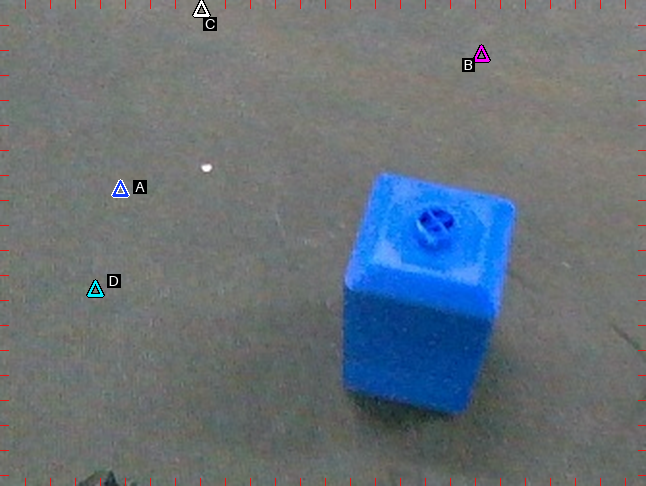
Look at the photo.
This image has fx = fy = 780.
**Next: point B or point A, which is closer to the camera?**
point A

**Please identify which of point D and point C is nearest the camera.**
point D

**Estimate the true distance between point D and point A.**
51 mm

